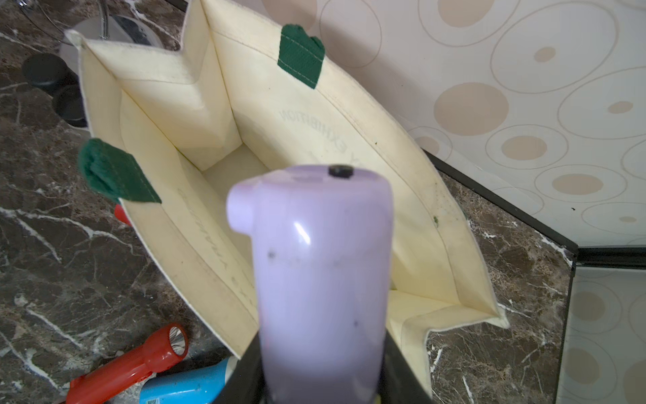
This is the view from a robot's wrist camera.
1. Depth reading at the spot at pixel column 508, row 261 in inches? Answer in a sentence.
The distance between the lens and the spot at pixel column 508, row 261 is 17.2 in.
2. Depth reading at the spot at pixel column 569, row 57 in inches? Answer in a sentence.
The distance between the lens and the spot at pixel column 569, row 57 is 10.1 in.
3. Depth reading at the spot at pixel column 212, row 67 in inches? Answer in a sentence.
The distance between the lens and the spot at pixel column 212, row 67 is 8.1 in.
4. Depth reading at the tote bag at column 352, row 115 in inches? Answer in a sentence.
The distance between the lens and the tote bag at column 352, row 115 is 7.8 in.
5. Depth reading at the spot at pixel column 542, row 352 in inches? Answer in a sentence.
The distance between the lens and the spot at pixel column 542, row 352 is 16.2 in.
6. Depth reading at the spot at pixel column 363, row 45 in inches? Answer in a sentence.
The distance between the lens and the spot at pixel column 363, row 45 is 14.1 in.
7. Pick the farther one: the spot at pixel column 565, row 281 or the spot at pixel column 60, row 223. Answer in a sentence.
Seen from the camera, of the spot at pixel column 565, row 281 and the spot at pixel column 60, row 223 the further one is the spot at pixel column 565, row 281.
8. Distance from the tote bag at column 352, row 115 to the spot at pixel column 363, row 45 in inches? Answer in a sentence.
The 3D distance between the spot at pixel column 363, row 45 and the tote bag at column 352, row 115 comes to 8.9 in.
